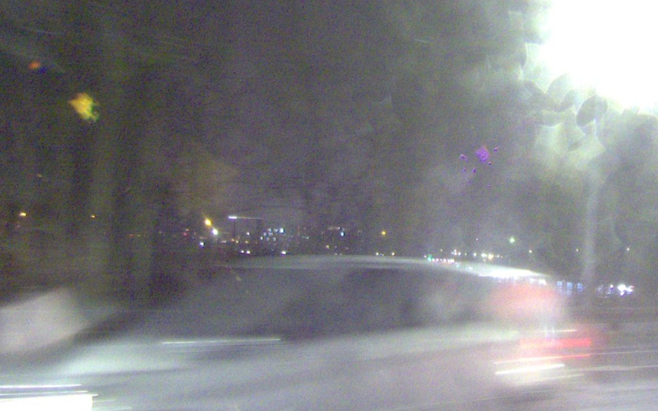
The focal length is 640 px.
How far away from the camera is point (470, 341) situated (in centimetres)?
451

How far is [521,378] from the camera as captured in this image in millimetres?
4653

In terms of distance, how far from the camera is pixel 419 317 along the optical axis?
14.7ft

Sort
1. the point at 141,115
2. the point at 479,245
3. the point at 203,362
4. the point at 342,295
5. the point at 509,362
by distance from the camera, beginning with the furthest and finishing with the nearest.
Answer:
the point at 479,245
the point at 141,115
the point at 342,295
the point at 509,362
the point at 203,362

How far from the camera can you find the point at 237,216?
2559 centimetres

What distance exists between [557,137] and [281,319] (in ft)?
64.1

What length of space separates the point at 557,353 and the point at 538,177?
1424cm

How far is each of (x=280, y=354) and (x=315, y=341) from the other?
25 cm

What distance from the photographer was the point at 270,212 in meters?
20.5

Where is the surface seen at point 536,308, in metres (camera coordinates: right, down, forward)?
(1.62, 0.77, 4.82)

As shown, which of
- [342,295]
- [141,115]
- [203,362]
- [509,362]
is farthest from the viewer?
[141,115]

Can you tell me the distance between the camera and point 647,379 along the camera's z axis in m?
8.50

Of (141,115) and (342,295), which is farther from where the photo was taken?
(141,115)

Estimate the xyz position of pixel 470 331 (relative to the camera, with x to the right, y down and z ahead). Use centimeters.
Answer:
(104, 89, 456)

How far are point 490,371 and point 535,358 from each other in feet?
1.43

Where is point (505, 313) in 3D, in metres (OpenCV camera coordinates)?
(1.37, 0.80, 4.78)

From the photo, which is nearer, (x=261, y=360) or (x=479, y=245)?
(x=261, y=360)

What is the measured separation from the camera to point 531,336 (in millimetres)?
4709

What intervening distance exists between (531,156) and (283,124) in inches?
287

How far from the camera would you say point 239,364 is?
13.4ft

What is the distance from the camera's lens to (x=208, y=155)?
18.5 meters

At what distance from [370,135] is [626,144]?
31.3 ft

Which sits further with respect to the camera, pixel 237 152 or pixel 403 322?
pixel 237 152
